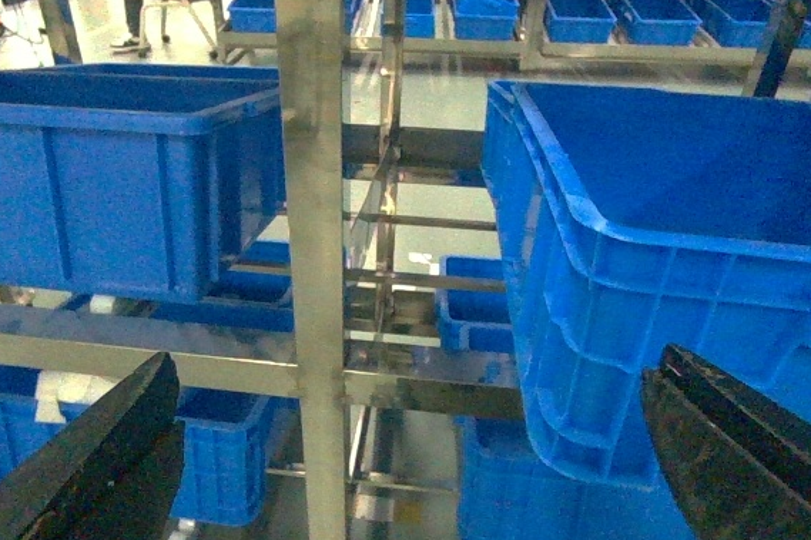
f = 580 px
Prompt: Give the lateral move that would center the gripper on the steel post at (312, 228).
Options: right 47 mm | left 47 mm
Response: left 47 mm

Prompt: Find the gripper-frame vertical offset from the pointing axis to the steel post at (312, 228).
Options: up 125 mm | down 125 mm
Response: down 125 mm

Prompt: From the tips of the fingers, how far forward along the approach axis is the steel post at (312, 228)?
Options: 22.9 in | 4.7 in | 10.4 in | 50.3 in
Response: 10.4 in

